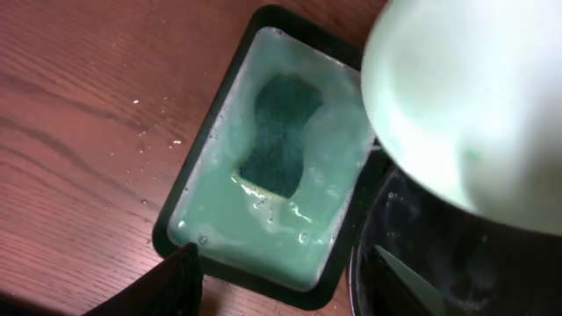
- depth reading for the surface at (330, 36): 30.4 cm
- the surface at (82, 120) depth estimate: 28.7 cm
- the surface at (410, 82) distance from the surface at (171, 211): 24.6 cm
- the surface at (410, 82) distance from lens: 19.1 cm
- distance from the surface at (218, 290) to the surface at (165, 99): 21.2 cm
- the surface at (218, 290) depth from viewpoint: 30.4 cm
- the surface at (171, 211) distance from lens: 29.0 cm
